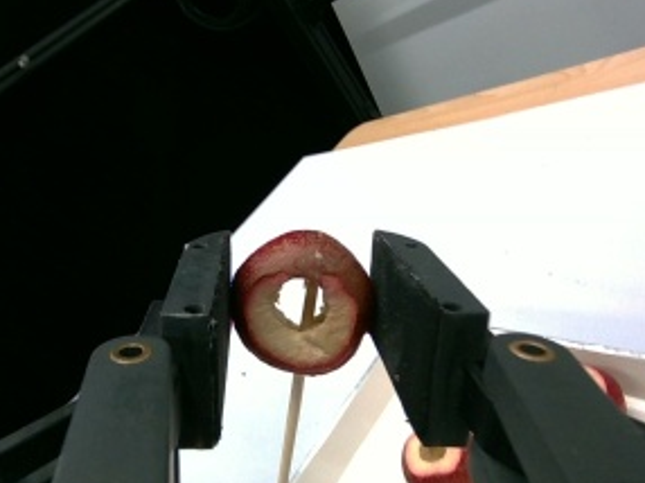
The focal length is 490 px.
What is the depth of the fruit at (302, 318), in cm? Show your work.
Actual span ~ 2.5 cm
Edges: (302, 231), (302, 373)
Span in the image = 373 - 231 = 142 px
Distance from the camera = focal length * actual span / span in the image = 490 * 2.5 / 142 = 8.6 cm
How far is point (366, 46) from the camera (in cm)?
174.9
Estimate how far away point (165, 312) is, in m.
0.07
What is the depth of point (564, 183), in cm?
29.3
